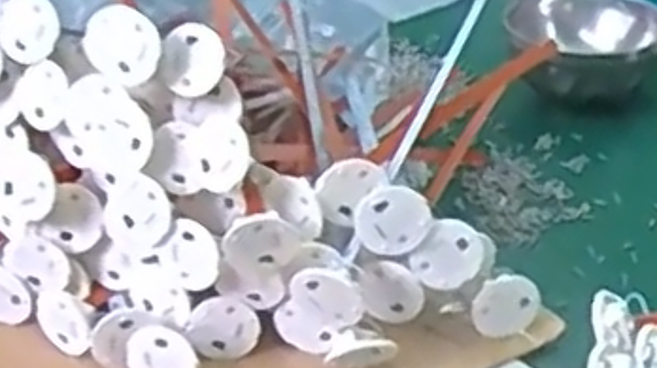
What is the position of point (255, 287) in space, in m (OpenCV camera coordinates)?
(-0.039, 0.055, 0.601)

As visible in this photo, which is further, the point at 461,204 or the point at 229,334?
the point at 461,204

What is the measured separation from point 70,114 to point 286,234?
149 millimetres

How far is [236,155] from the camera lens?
1.880 feet

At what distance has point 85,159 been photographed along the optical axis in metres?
0.645

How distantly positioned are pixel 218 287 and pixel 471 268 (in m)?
0.135

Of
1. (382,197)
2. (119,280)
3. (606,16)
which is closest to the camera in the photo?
(382,197)

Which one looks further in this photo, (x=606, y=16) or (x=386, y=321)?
(x=606, y=16)

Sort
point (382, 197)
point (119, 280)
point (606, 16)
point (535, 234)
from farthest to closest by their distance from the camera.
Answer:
point (606, 16) > point (535, 234) > point (119, 280) > point (382, 197)

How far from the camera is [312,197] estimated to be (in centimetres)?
58.9

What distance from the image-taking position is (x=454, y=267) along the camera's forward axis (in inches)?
23.55

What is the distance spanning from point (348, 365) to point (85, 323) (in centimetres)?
14.9

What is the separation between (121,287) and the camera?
64.7 centimetres

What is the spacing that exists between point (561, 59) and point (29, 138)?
1.278 ft

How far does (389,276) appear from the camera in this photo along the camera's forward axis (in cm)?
60.7

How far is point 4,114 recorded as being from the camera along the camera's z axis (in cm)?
65.6

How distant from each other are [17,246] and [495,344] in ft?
0.894

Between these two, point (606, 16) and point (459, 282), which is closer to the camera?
point (459, 282)

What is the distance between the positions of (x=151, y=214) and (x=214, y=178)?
39 mm

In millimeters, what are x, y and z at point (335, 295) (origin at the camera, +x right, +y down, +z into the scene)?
(3, 56, 567)

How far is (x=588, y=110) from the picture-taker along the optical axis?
0.888 metres

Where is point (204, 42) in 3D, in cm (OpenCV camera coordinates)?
(-6.7, -7.6, 60.2)

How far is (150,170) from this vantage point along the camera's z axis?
591 mm
